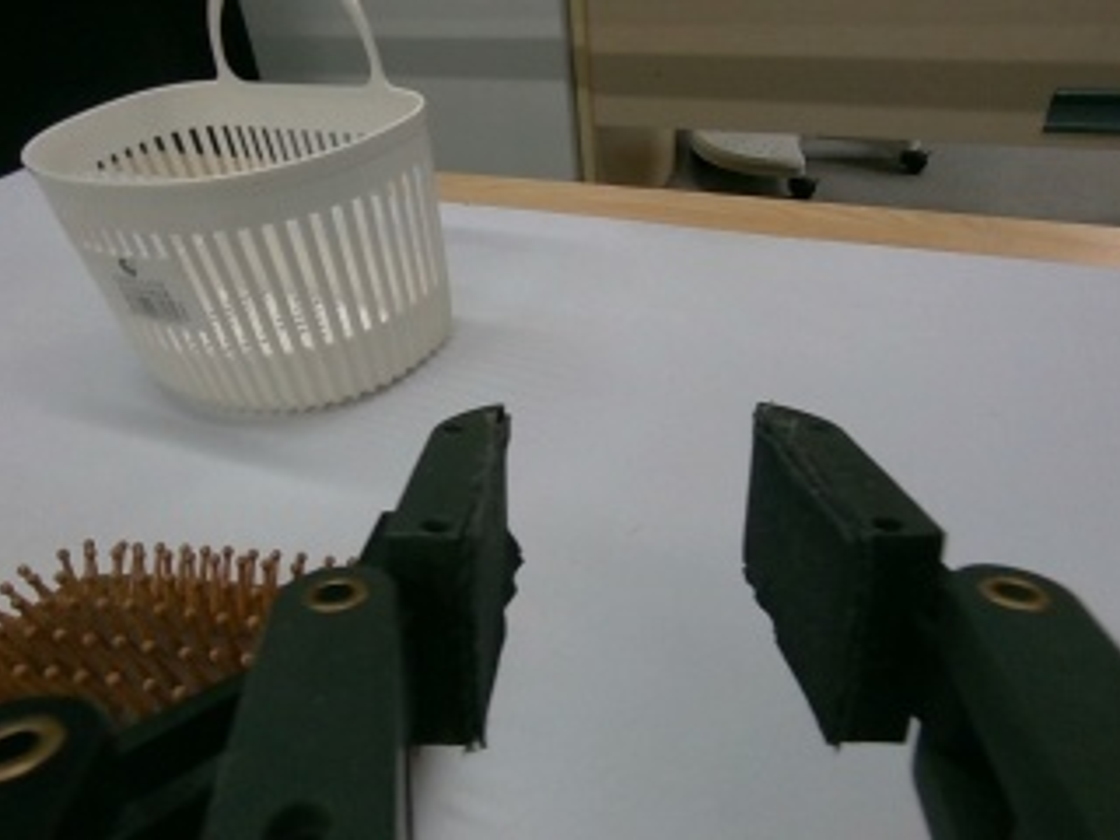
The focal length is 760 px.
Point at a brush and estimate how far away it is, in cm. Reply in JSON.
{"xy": [127, 635], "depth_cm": 17.6}
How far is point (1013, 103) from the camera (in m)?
1.215
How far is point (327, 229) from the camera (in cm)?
26.4
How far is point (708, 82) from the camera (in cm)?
137.5
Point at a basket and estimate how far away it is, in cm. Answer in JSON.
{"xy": [239, 190], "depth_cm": 24.4}
